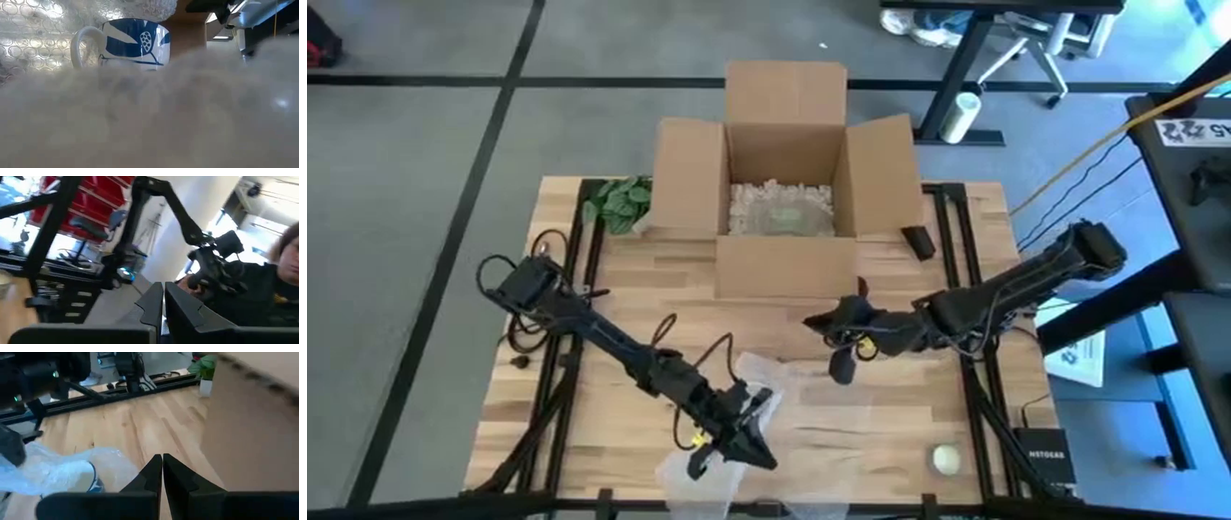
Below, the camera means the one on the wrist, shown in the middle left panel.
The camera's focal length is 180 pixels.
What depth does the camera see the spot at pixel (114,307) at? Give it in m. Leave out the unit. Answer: 1.935
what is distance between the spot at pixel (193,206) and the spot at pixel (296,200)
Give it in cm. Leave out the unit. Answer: 160.4
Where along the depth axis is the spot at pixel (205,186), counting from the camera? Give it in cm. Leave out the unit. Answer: 283.4
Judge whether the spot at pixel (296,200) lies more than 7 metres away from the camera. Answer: no
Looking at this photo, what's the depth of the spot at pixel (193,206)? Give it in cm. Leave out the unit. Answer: 291.8
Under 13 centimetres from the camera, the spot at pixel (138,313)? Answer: yes
